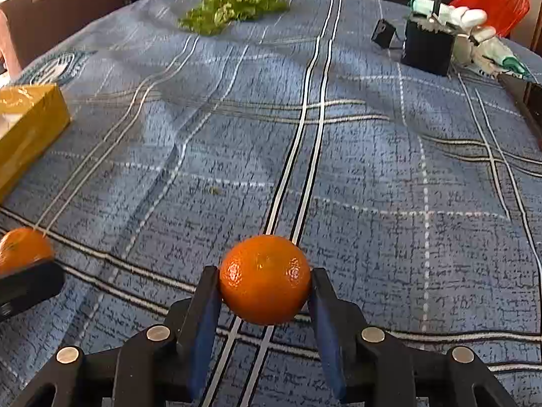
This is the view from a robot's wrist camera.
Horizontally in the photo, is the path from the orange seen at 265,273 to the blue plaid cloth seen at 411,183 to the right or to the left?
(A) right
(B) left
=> A
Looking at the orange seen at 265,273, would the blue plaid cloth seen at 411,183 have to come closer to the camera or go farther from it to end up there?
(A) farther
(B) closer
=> B
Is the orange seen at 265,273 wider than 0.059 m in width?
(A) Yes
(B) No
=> B
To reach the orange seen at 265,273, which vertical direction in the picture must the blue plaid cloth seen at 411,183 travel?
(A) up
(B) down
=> B
